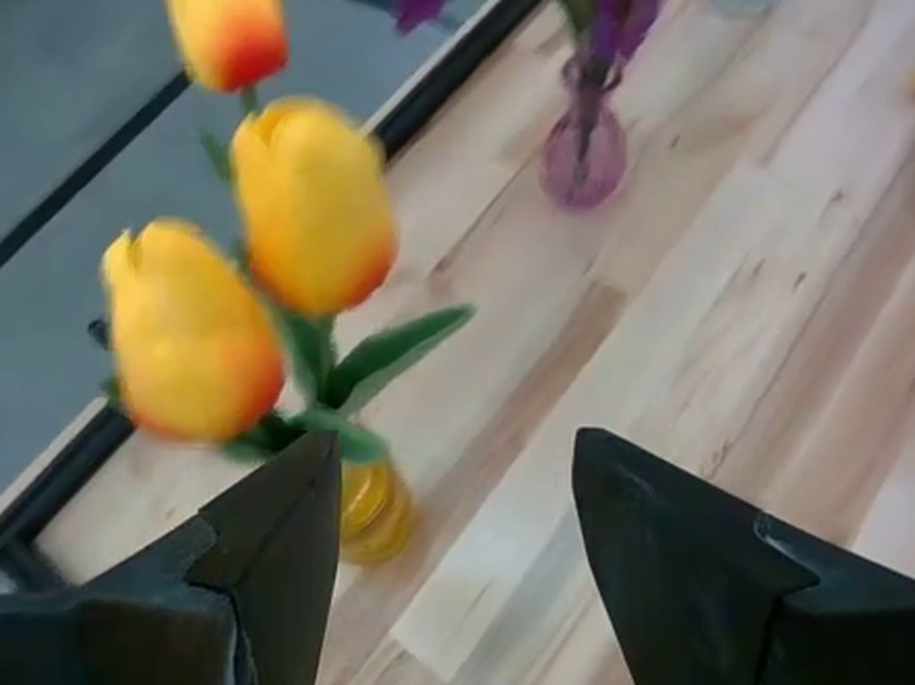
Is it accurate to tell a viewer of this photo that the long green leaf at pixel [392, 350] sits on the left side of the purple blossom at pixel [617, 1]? Yes
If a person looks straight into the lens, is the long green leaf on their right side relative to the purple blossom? Yes
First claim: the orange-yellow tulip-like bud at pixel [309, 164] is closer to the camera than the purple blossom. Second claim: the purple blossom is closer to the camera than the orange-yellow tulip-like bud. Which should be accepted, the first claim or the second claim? The first claim
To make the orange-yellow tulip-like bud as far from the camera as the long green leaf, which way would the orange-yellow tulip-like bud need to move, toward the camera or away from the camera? Away from the camera
